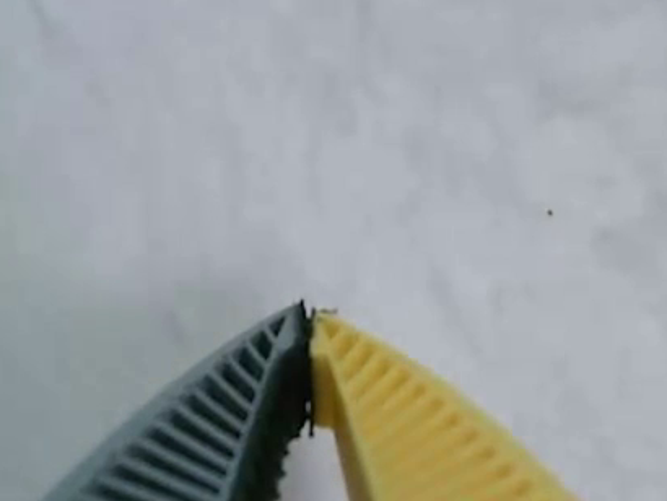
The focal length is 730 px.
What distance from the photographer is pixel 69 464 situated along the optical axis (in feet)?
0.478

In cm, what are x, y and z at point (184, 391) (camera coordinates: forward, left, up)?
(10.9, 2.1, -2.0)

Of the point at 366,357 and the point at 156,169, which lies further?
the point at 156,169

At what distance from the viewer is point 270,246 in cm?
14.9

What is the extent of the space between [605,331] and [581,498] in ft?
0.103

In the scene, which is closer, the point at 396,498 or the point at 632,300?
the point at 396,498

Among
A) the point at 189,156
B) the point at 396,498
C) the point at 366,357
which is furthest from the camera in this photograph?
the point at 189,156

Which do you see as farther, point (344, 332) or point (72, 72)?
point (72, 72)

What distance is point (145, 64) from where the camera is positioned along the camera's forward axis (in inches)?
6.18

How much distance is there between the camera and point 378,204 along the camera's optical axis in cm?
14.9

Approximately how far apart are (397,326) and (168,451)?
6.0cm

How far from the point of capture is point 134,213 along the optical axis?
0.152 metres

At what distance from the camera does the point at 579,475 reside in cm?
13.9

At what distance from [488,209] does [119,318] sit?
77 mm

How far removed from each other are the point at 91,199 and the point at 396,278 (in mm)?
65

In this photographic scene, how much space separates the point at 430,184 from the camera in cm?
14.9

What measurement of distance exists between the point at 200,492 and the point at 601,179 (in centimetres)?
9.9

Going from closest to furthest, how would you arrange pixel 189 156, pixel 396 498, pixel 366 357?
pixel 396 498
pixel 366 357
pixel 189 156

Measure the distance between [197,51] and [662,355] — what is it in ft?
0.371

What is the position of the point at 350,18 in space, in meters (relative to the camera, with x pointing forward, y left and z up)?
(0.155, -0.004, 0.050)

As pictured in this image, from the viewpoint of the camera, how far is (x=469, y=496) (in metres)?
0.090

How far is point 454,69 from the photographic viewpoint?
0.152m

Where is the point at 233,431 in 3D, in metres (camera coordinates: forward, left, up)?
(0.103, 0.014, -0.025)
